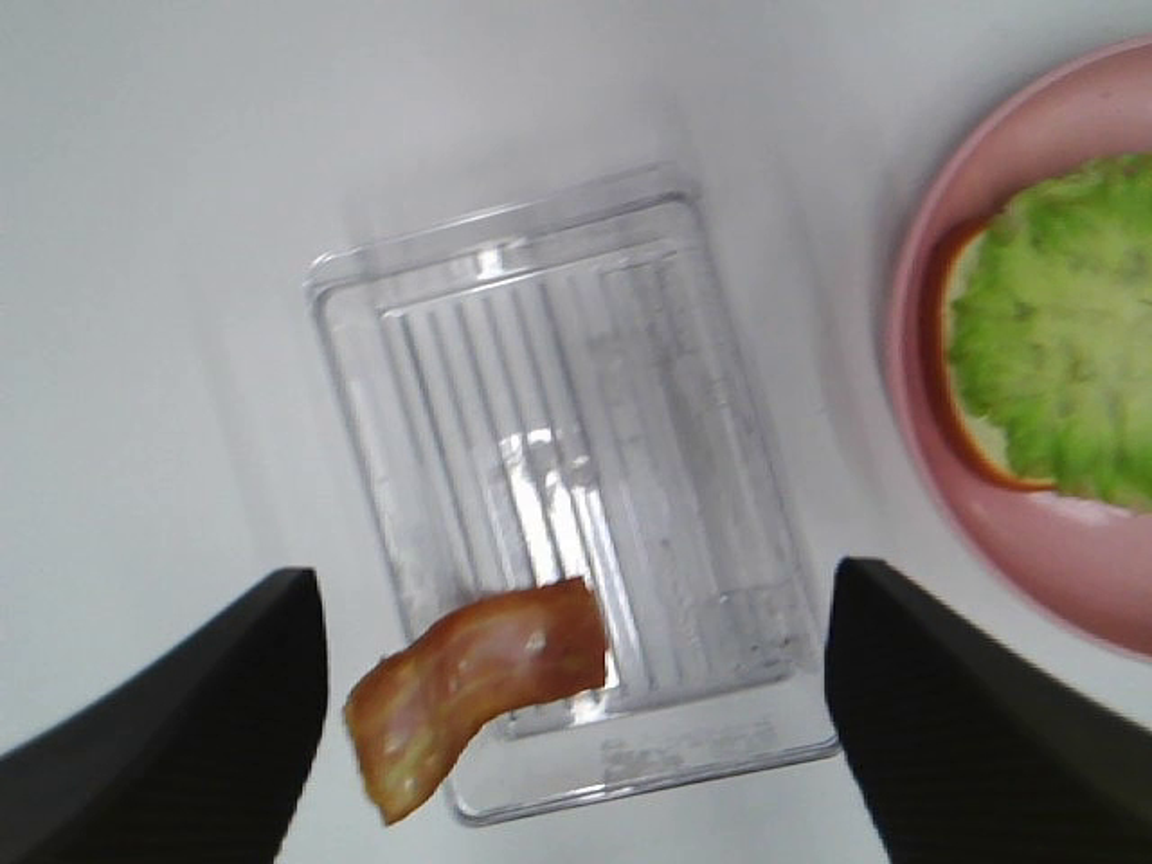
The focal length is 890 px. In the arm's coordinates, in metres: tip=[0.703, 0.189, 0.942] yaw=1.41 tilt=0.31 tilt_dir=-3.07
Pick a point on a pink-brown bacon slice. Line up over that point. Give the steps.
Pink-brown bacon slice: at (517, 648)
Going straight down, the gripper lands at: (602, 444)
Offset right in the picture ≈ -0.030 m
Offset up in the picture ≈ -0.076 m
Picture right, in the arm's axes = (cos(yaw), sin(yaw)) = (cos(1.41), sin(1.41)) = (0.160, 0.987)
Picture up, in the arm's axes = (-sin(yaw), cos(yaw)) = (-0.987, 0.160)
Move = offset right × picture right + offset up × picture up = -0.030 × (0.160, 0.987) + (-0.076) × (-0.987, 0.160) = (0.070, -0.042) m
New position = tip + move = (0.703, 0.189) + (0.070, -0.042) = (0.773, 0.147) m
Distance to move = √(0.070² + (-0.042)²) = 0.082 m
Already lined up (within 0.02 m)? 0.082 ≥ 0.02, so no
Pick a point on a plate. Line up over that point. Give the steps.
Plate: at (1077, 553)
Going straight down, the gripper lands at: (602, 444)
Offset right in the picture ≈ 0.169 m
Offset up in the picture ≈ -0.033 m
Picture right, in the arm's axes = (cos(yaw), sin(yaw)) = (cos(1.41), sin(1.41)) = (0.160, 0.987)
Picture up, in the arm's axes = (-sin(yaw), cos(yaw)) = (-0.987, 0.160)
Move = offset right × picture right + offset up × picture up = 0.169 × (0.160, 0.987) + (-0.033) × (-0.987, 0.160) = (0.060, 0.162) m
New position = tip + move = (0.703, 0.189) + (0.060, 0.162) = (0.763, 0.351) m
Distance to move = √(0.060² + 0.162²) = 0.173 m
Already lined up (within 0.02 m)? 0.173 ≥ 0.02, so no
